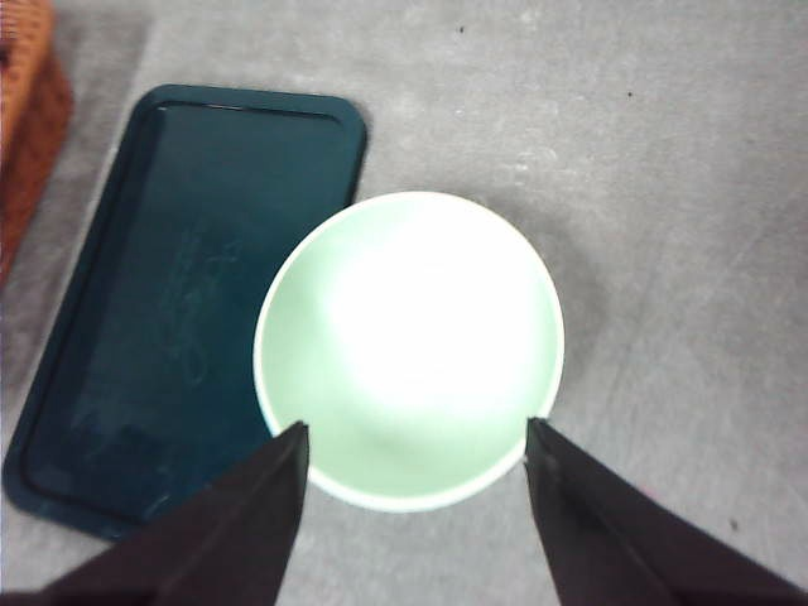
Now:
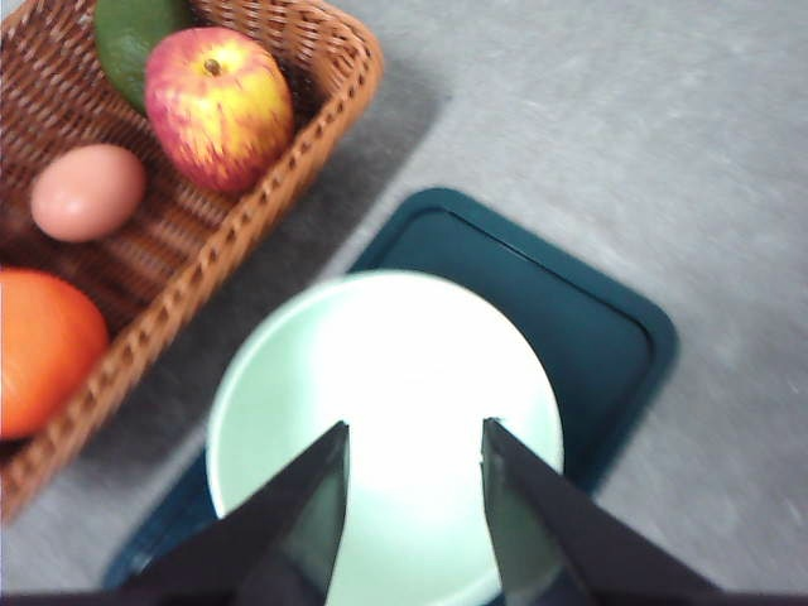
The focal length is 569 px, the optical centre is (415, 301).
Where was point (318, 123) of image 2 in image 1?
[10, 70]
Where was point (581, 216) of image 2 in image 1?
[271, 60]
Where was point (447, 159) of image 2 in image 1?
[162, 66]
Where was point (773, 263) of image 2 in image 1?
[421, 27]
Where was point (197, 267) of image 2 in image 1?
out of view
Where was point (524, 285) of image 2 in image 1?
[241, 130]
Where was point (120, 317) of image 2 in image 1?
out of view
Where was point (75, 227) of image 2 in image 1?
out of view
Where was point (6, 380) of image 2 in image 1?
out of view
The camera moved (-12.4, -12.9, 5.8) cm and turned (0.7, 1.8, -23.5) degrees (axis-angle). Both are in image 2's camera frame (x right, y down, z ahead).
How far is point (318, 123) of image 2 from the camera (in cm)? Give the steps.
Same point in image 1: (10, 70)
Lens distortion: small
Without the rotation = (10, 70) rotated by (-0.7, -1.8, 23.5) degrees = (113, -74)
Disparity in x = 113 - 318 = -205 px
Pixels from centre = 113 - 415 = -302 px
Depth = (focal length × move right - pixels from centre × move ahead) / disparity = (569 × (-12.4) - (-302) × 5.8) / (-205) = (-7055.6 - (-1751.6)) / (-205) = -5304 / (-205) = 25.9 cm
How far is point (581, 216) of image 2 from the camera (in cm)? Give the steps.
Same point in image 1: (271, 60)
Lens distortion: small
Without the rotation = (271, 60) rotated by (-0.7, -1.8, 23.5) degrees = (360, 26)
Disparity in x = 360 - 581 = -221 px
Pixels from centre = 360 - 415 = -55 px
Depth = (focal length × move right - pixels from centre × move ahead) / disparity = (569 × (-12.4) - (-55) × 5.8) / (-221) = (-7055.6 - (-319)) / (-221) = -6736.6 / (-221) = 30.5 cm
